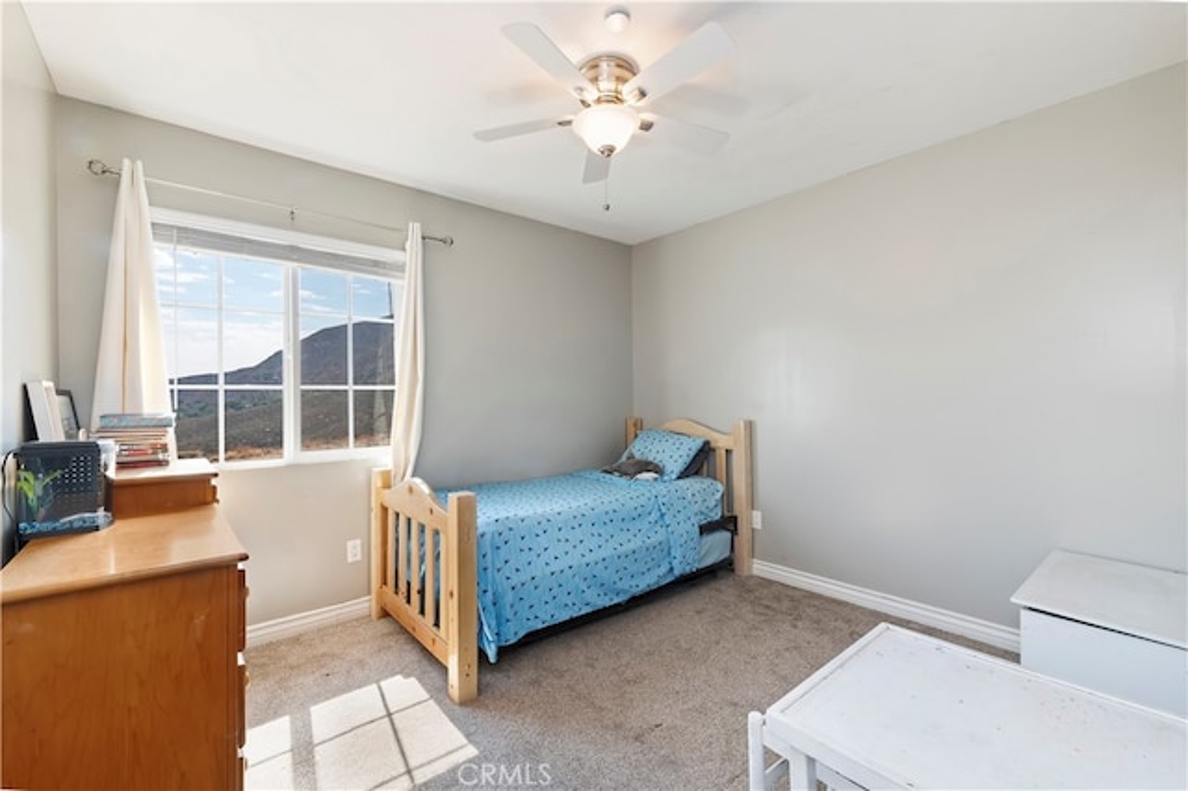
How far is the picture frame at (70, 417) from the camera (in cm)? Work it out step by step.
Edge pixels: (62, 388), (74, 439)
True size ~ 19.2 cm
Size in the image = sqrt((74 - 62)**2 + (439 - 388)**2) = 52 px
Focal length ~ 520 px
Depth = focal length * true size / size in the image = 520 * 19.2 / 52 = 192.0 cm
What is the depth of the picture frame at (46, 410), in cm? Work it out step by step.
Edge pixels: (37, 380), (52, 441)
True size ~ 19.7 cm
Size in the image = sqrt((52 - 37)**2 + (441 - 380)**2) = 63 px
Depth = focal length * true size / size in the image = 520 * 19.7 / 63 = 162.6 cm
